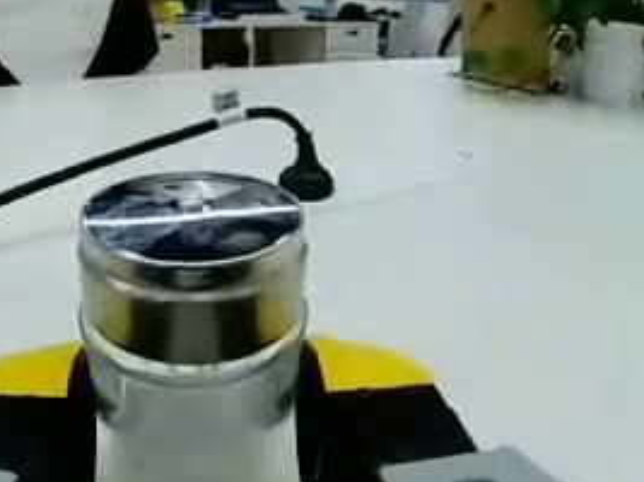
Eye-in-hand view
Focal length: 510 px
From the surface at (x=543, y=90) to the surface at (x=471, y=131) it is 319 mm.
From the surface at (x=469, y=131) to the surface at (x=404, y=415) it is 466 mm.
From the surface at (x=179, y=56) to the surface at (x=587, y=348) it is 2557 mm.
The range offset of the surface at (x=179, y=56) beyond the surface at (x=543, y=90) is 1668 mm.
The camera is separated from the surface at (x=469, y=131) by 509 mm.
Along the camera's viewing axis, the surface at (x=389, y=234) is 288 mm out.
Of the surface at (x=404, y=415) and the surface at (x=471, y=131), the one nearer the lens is the surface at (x=404, y=415).
